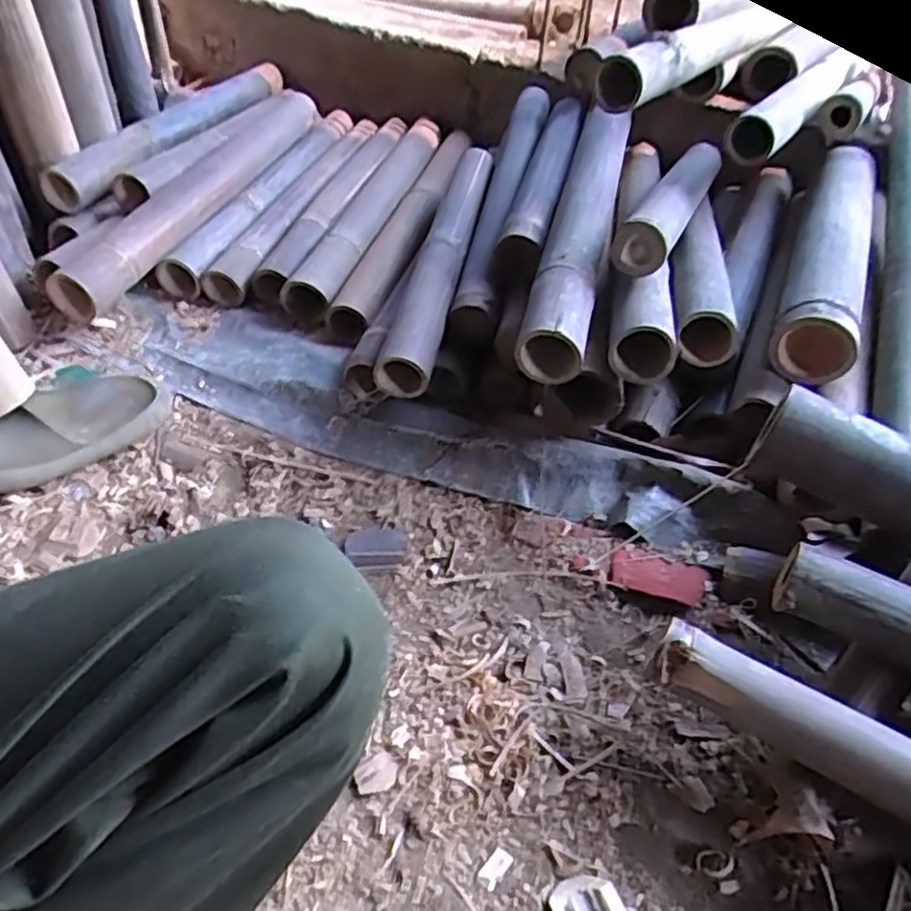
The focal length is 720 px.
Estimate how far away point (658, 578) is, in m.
0.696
